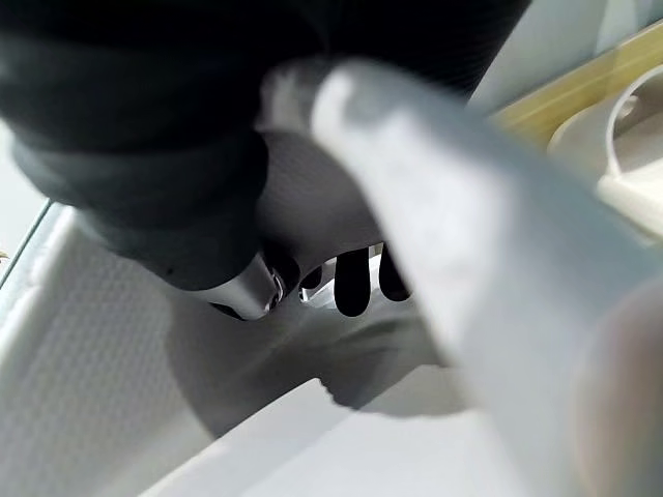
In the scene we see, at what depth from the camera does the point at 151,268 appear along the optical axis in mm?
75

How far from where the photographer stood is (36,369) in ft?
0.24

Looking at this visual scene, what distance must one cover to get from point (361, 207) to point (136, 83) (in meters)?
0.07

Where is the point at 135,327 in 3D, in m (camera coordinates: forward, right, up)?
(0.090, -0.050, -0.017)

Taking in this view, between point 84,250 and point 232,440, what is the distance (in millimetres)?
70

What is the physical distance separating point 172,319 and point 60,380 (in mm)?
29

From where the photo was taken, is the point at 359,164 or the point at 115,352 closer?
the point at 359,164

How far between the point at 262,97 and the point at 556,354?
63mm

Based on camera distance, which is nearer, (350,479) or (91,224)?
(91,224)

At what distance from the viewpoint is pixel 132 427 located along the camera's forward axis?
8.9cm

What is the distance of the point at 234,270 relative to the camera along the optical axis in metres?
0.08

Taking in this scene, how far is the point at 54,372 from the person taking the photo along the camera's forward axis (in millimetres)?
76

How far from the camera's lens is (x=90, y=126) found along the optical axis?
1.90 inches

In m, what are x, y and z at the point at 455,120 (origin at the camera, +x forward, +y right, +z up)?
(0.053, 0.022, 0.023)

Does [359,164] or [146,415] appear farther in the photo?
[146,415]

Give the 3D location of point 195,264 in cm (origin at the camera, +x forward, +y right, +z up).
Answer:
(7.5, -2.8, 0.0)

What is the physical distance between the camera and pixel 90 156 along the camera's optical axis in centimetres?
5.3

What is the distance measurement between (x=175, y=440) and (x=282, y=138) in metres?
0.09

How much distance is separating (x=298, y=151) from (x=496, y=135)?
4.2cm

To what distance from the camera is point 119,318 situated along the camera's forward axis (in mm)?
87

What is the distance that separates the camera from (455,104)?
54 mm
